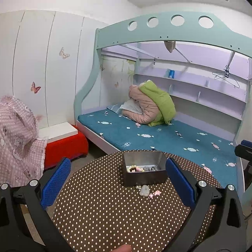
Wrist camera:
[request] What is the distance between the camera and the bed at (166, 135)?
[reply] Estimated at 129 centimeters.
[request] farther from camera: the surface at (207, 88) or the rectangular metal tin at (144, 177)?
[reply] The surface at (207, 88) sits farther back.
[request] How far into the scene is the pale stone pendant at (144, 190), counting from the camera?
[reply] Approximately 31 centimeters.
